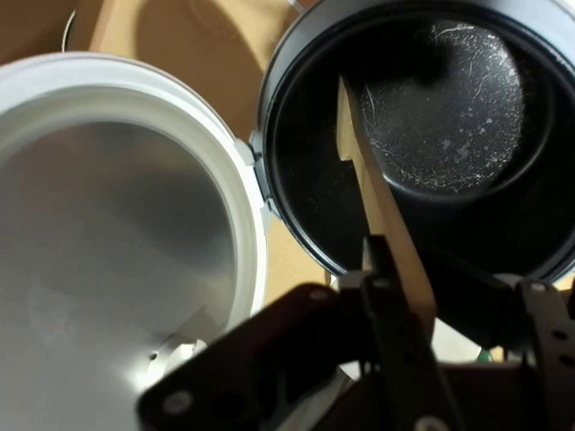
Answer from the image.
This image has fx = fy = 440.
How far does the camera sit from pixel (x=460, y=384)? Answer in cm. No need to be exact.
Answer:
It's 9 centimeters away.
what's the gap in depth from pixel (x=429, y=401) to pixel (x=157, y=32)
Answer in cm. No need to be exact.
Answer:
Roughly 53 centimeters farther from the camera.
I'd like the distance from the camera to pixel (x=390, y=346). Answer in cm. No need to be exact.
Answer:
The depth is 9 centimeters.
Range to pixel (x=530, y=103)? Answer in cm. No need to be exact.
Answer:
About 38 centimeters from the camera.
